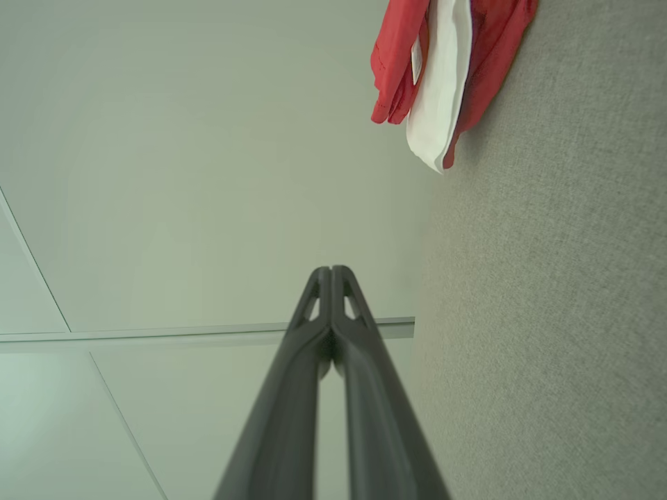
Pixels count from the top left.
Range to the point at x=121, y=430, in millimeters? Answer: The distance between the lens and the point at x=121, y=430 is 1003 millimeters.
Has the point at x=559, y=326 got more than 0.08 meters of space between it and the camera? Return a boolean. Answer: true
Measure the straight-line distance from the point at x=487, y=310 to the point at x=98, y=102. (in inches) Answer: The point at x=487, y=310 and the point at x=98, y=102 are 29.6 inches apart.
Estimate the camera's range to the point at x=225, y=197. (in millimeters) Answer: The point at x=225, y=197 lies at roughly 735 millimeters from the camera.
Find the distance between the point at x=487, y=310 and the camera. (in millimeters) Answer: Along the camera's viewing axis, the point at x=487, y=310 is 253 millimeters out.
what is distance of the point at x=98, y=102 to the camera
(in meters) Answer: The depth of the point at x=98, y=102 is 0.630 meters.
